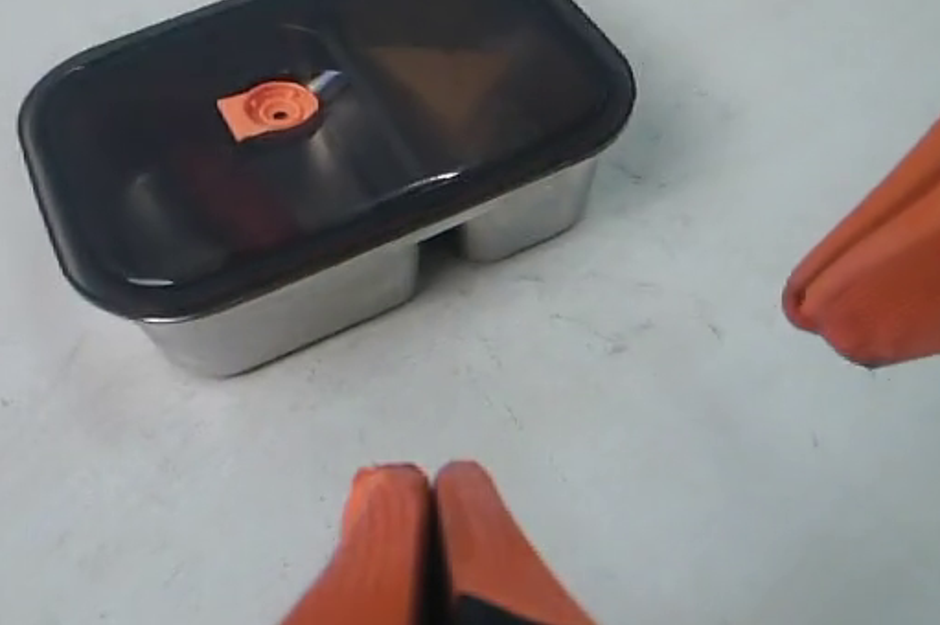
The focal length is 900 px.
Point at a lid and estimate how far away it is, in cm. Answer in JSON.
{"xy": [269, 133], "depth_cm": 34.1}
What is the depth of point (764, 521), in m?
0.318
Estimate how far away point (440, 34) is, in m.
0.368
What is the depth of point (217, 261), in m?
0.307
